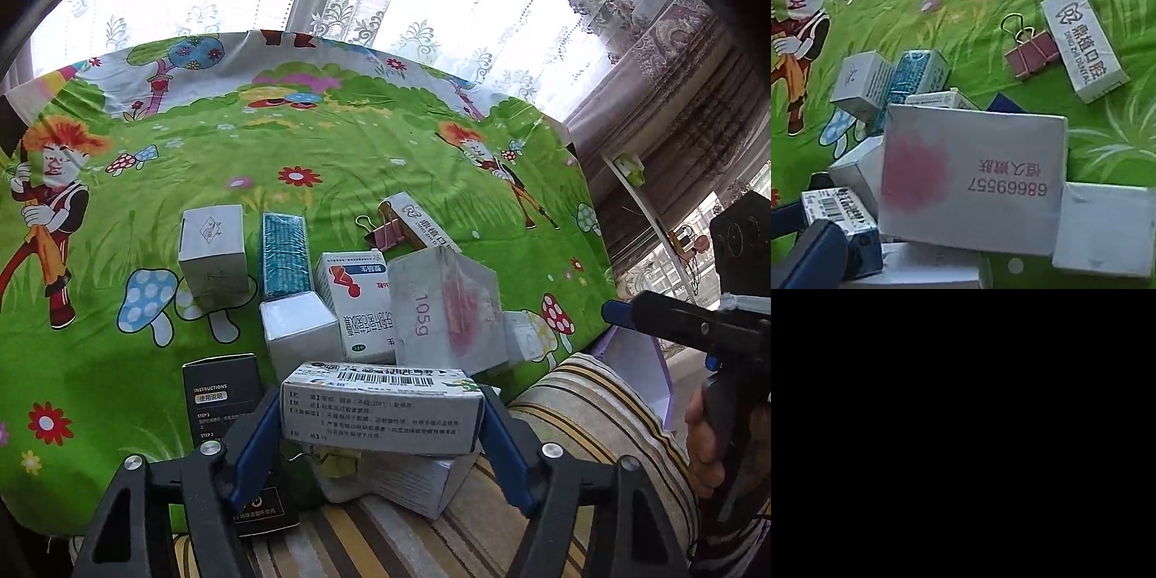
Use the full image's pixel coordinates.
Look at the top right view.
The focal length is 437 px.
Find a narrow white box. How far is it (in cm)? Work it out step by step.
Location: (1082, 51)
Edges: (1061, 53), (1103, 31)
Apparent size = sqrt((1103 - 1061)^2 + (53 - 31)^2) = 47 px
Physical size ≈ 2.9 cm
Distance = focal length * physical size / apparent size = 437 * 2.9 / 47 = 27.0 cm
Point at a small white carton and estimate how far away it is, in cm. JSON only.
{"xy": [1107, 232], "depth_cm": 18.0}
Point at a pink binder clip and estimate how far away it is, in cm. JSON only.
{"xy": [1033, 58], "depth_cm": 28.4}
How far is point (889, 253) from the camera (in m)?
0.20
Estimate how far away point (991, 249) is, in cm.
18.9
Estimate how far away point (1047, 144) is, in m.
0.20
